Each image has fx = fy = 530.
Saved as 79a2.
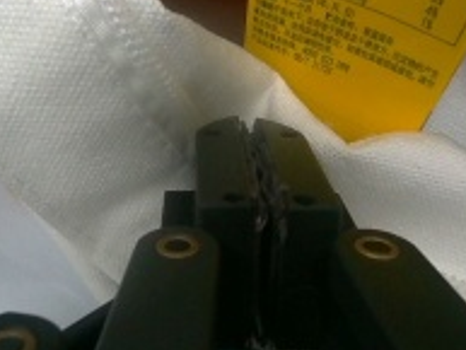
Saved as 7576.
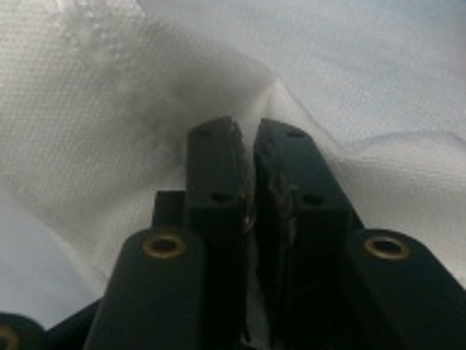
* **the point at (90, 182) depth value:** 3.8 in
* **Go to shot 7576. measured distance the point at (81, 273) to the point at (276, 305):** 1.6 in
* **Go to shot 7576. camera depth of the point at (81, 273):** 3.9 in
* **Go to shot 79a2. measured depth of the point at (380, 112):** 3.8 in
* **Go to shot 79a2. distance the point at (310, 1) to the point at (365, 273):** 2.0 in
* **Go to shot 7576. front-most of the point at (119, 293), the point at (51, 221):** the point at (119, 293)
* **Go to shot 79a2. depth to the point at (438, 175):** 3.6 in
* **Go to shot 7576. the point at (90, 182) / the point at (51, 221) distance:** 0.5 in
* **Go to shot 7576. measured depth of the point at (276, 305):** 3.1 in
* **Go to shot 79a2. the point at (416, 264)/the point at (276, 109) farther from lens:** the point at (276, 109)
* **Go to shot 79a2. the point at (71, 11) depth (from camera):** 2.9 in
